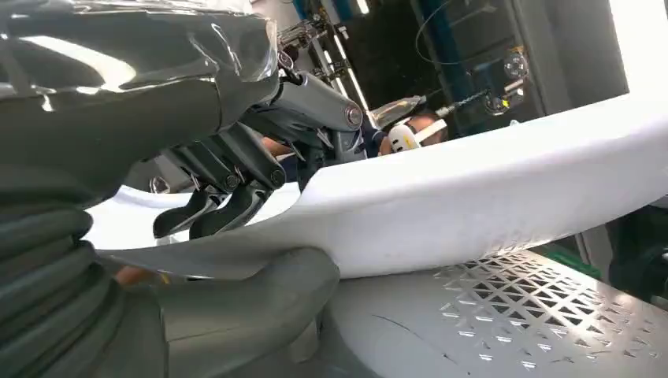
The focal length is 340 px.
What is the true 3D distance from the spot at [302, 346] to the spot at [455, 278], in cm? I'd say 6.5 centimetres.
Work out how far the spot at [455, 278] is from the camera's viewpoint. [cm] It's 13.4 centimetres away.
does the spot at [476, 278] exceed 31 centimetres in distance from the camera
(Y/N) N
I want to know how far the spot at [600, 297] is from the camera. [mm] It's about 115 millimetres away.
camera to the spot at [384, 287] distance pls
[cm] Roughly 13.6 centimetres.
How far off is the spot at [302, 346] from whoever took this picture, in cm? That's 12.7 centimetres.
